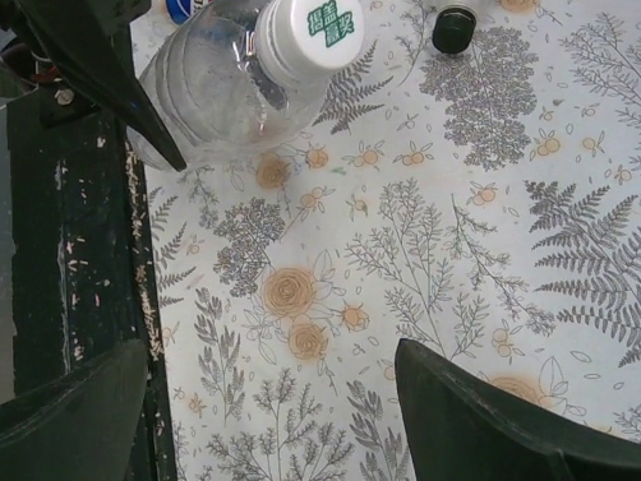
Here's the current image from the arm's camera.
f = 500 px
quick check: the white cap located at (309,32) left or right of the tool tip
right
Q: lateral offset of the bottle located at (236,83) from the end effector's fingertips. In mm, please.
14 mm to the left
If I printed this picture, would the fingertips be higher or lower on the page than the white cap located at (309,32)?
lower
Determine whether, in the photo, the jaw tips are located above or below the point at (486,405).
above
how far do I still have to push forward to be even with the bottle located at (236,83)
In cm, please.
10.2 cm
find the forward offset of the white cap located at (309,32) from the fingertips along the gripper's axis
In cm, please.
8.1 cm
